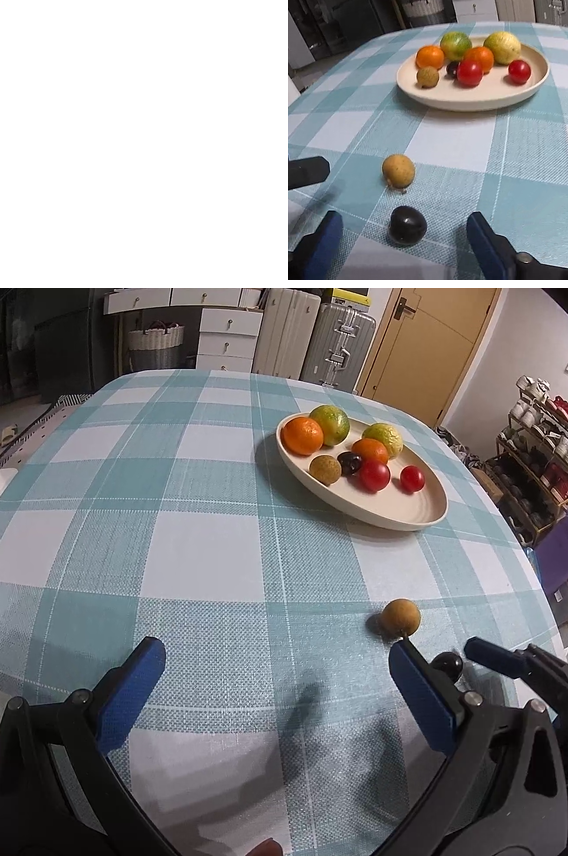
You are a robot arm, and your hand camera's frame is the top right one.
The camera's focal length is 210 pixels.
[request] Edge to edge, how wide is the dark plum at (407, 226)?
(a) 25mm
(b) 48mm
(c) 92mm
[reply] (a)
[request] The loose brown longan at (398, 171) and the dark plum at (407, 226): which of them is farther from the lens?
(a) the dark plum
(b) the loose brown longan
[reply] (b)
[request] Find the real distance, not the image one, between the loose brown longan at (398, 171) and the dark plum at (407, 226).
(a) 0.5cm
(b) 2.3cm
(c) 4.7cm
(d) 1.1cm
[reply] (c)
